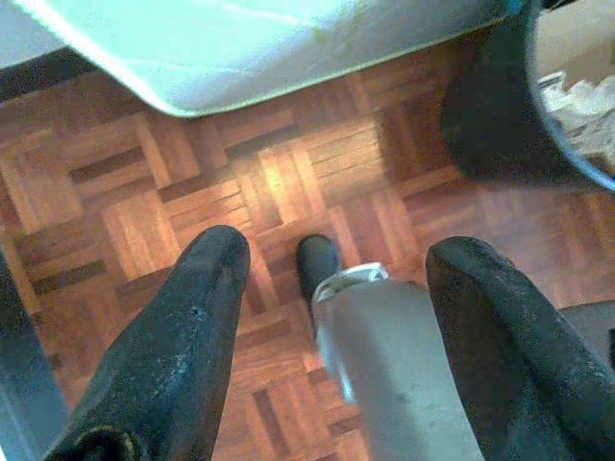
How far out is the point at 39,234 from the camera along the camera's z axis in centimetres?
62.8

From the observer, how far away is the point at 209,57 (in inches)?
16.83

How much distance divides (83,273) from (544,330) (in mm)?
703

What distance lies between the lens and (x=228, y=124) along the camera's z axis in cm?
62.2

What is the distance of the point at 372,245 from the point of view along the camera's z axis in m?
0.643

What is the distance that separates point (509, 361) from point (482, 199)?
2.088ft

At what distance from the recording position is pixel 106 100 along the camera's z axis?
612 mm

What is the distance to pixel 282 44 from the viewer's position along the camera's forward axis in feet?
1.492

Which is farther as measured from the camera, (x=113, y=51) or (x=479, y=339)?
(x=113, y=51)

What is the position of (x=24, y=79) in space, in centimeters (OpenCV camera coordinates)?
(-43.2, -23.1, 58.1)

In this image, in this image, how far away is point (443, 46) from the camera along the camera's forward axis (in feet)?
2.027

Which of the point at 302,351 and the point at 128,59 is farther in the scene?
the point at 302,351

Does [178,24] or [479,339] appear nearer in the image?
[479,339]

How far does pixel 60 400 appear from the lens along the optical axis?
2.065 feet

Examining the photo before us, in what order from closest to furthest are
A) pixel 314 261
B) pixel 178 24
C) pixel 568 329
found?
pixel 568 329, pixel 178 24, pixel 314 261

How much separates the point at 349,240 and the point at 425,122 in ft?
0.754

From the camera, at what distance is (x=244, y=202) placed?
2.073 ft

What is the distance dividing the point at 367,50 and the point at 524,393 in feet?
1.916

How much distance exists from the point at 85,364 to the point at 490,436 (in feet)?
2.355

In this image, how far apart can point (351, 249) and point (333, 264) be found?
4.3 centimetres

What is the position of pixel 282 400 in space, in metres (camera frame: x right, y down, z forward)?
(-0.047, 0.286, 0.655)

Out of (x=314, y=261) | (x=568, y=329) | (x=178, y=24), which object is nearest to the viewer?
(x=568, y=329)

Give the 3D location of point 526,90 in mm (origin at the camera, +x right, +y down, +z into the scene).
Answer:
(206, -134, 365)
